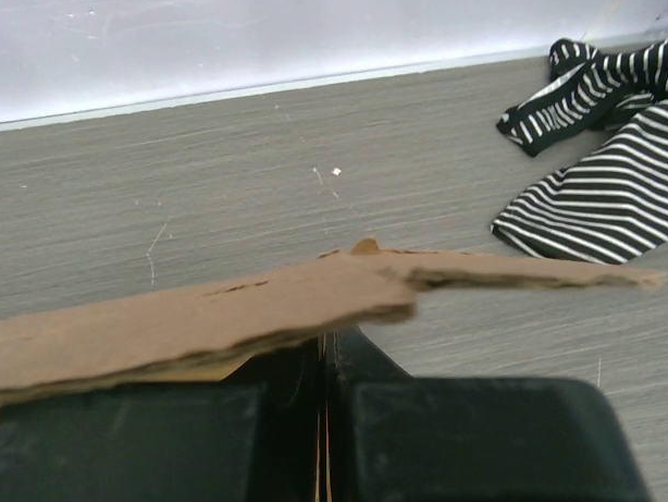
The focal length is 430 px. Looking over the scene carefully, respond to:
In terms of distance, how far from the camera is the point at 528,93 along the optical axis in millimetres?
422

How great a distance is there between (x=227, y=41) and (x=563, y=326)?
38.0 cm

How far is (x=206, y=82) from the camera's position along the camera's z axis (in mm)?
429

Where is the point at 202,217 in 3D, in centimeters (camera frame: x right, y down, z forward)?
(-11.3, -2.9, 36.6)

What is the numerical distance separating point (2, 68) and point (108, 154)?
4.68 inches

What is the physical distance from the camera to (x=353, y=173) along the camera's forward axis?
383mm

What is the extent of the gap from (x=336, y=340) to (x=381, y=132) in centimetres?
33.0

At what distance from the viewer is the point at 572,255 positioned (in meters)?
0.330

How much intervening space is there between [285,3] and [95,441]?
0.416m

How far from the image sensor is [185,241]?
356 mm

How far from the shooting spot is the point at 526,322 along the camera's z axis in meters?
0.325

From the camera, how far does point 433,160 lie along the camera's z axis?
0.388 metres

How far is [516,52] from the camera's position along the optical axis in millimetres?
447

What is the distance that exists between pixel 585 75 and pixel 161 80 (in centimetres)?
40.3

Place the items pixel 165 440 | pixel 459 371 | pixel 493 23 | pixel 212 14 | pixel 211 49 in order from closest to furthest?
pixel 165 440 < pixel 459 371 < pixel 212 14 < pixel 211 49 < pixel 493 23

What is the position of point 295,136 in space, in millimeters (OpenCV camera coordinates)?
(-36, -107, 401)

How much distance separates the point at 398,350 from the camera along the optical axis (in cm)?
31.6

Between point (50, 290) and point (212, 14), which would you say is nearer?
point (50, 290)

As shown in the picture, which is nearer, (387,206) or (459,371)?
(459,371)

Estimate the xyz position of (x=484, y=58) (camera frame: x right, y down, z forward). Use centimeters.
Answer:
(15.6, -20.0, 44.3)

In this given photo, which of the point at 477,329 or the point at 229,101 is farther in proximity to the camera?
the point at 229,101

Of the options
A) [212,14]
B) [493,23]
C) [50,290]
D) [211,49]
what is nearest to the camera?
[50,290]

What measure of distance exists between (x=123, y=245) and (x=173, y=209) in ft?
0.167
